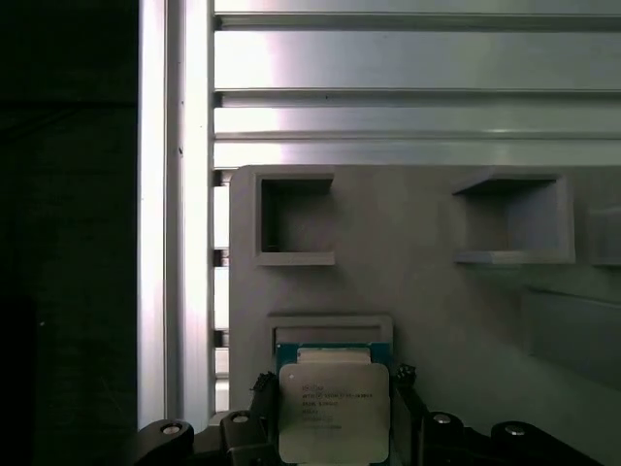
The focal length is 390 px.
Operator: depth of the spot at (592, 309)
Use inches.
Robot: ~5.6 in
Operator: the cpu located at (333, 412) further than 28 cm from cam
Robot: No
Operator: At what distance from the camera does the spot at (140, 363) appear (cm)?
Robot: ~18.8 cm
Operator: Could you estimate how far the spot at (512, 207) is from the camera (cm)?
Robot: ~18.1 cm
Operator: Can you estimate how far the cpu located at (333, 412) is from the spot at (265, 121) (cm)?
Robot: ~13.8 cm
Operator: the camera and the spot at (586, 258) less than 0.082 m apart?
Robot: No
